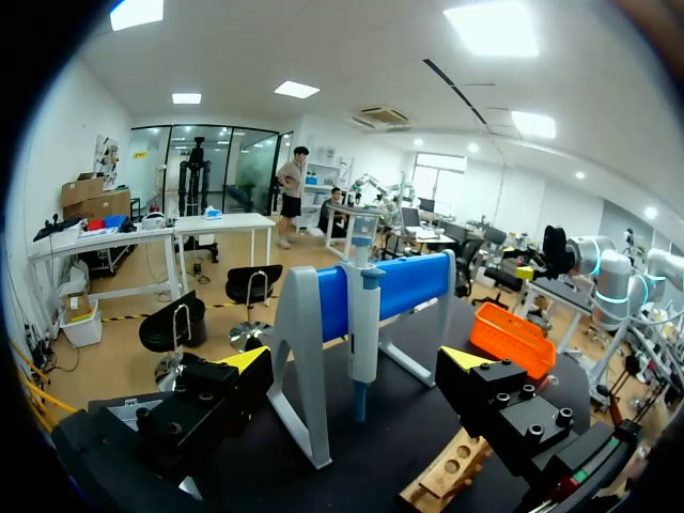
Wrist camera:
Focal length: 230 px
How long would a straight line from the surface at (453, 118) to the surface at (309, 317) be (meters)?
It comes to 4.03 m.
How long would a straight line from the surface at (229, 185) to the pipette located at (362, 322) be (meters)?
It comes to 5.82 m.
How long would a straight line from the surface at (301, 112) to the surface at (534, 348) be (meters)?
It comes to 5.21 m.
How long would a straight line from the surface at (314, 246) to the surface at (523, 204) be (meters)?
It comes to 4.52 m.
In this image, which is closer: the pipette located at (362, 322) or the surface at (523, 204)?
The pipette located at (362, 322) is nearer the lens.
